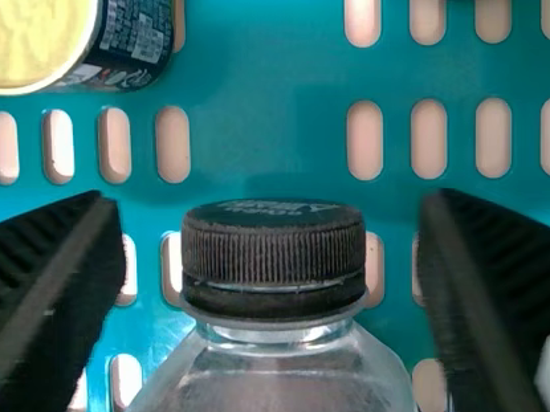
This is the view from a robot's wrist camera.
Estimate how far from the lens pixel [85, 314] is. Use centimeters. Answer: Roughly 10.2 cm.
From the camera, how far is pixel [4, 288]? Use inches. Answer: It's about 3.5 in away.
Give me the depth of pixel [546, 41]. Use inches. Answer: Close to 5.3 in.
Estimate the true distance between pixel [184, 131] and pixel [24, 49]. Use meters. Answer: Straight line: 0.056 m.
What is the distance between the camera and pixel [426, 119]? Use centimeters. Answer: Its depth is about 14.2 cm.
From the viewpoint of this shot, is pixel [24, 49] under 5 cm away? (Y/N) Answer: N
